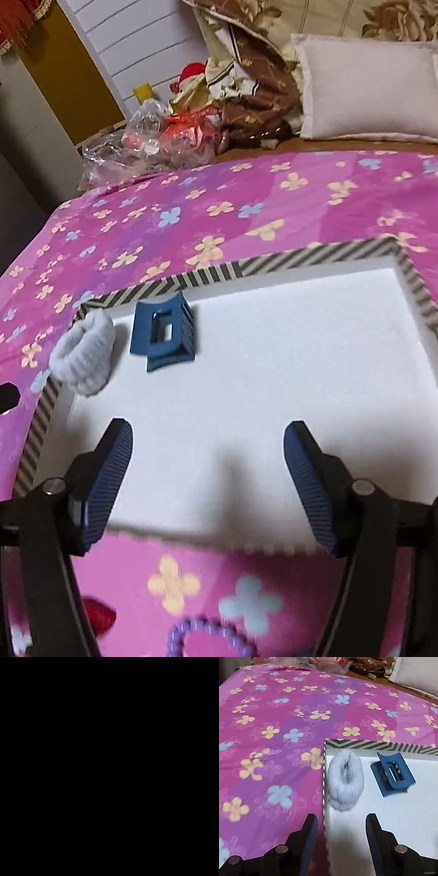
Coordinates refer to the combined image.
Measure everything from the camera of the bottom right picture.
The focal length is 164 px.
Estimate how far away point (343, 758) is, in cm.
21.6
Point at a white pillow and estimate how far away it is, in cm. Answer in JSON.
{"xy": [426, 667], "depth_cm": 62.3}
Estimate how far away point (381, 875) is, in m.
0.068
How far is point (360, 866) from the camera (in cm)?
17.7
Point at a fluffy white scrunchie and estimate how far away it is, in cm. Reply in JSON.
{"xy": [346, 781], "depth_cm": 19.2}
